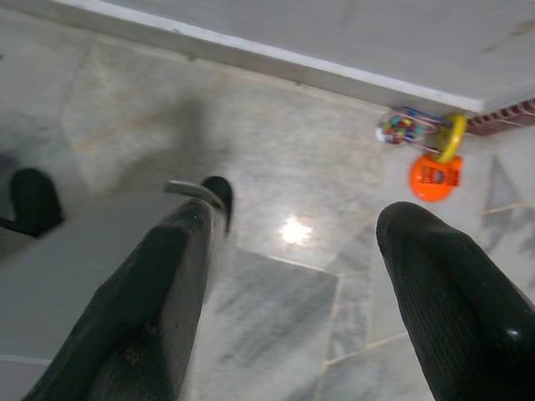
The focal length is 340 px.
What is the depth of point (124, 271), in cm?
6.5
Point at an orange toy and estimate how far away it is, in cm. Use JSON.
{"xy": [431, 179], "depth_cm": 62.5}
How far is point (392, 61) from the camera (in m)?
0.49
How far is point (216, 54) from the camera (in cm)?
58.7
